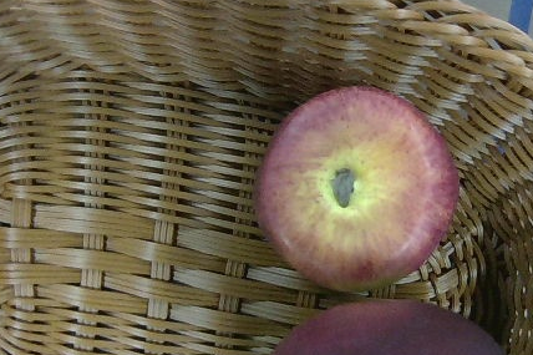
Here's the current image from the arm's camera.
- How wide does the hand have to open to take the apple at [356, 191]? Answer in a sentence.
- It's about 2.6 inches across.
